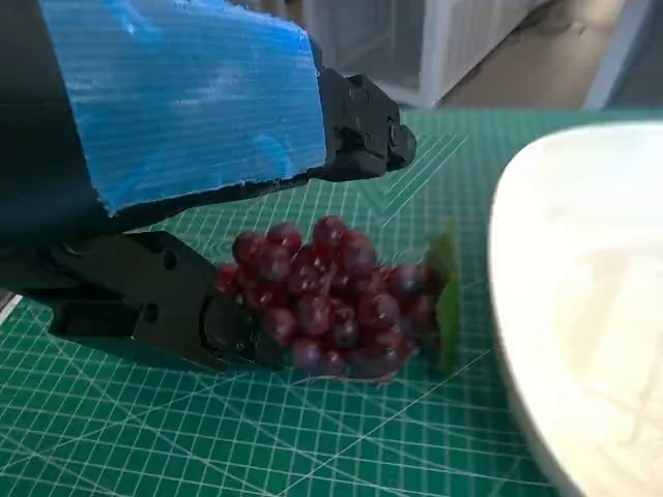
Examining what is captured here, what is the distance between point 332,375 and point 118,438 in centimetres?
10.8

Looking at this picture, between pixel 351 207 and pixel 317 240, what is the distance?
104 mm

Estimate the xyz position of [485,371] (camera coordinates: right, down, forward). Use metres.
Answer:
(0.078, 0.060, 0.203)

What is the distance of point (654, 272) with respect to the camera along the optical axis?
22.6cm

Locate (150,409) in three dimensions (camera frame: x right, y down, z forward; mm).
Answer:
(-91, 80, 204)

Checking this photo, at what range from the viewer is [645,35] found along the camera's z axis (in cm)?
91.1

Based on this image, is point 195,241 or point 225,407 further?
point 195,241

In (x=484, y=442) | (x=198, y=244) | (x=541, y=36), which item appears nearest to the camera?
(x=484, y=442)

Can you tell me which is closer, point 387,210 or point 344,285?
point 344,285

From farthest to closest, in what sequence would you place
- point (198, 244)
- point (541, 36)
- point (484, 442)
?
point (541, 36) → point (198, 244) → point (484, 442)

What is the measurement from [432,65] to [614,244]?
1.414 metres

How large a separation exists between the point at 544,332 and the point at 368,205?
13.9 centimetres

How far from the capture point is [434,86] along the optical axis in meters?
1.515

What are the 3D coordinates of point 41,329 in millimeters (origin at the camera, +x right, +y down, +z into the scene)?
(-174, 47, 242)

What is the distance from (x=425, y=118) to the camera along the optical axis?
359 millimetres

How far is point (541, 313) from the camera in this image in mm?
216

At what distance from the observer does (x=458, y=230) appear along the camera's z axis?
268 mm

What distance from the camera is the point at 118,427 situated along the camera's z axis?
19.9cm

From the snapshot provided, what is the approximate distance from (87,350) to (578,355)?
0.263 m

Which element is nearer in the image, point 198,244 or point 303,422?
point 303,422

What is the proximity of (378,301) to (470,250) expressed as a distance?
0.106 meters

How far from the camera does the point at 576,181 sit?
240 millimetres

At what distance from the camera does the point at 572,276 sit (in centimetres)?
23.0
